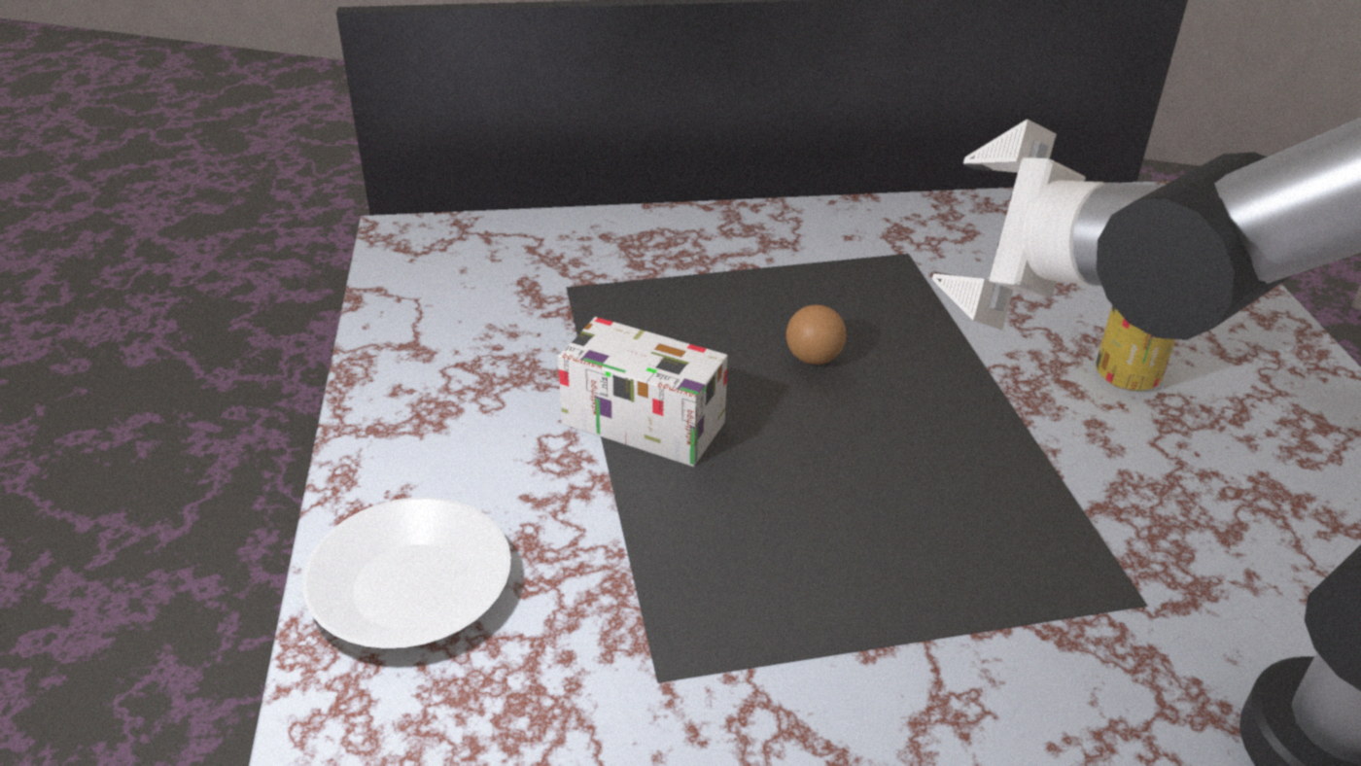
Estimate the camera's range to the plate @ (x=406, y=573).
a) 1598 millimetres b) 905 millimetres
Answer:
b
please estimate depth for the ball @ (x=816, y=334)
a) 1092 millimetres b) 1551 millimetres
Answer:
a
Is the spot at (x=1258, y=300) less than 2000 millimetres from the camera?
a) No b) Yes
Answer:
b
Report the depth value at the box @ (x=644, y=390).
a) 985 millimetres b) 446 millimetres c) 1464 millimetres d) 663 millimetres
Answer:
a
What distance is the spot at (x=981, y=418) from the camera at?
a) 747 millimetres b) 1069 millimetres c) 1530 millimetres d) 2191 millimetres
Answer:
b
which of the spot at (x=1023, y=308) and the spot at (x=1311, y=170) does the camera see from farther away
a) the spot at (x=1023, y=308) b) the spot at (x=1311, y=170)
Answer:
a
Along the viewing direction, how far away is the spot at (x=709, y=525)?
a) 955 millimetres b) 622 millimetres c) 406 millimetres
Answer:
a
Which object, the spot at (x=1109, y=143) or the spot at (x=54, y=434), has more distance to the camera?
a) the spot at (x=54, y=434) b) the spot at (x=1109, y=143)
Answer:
a
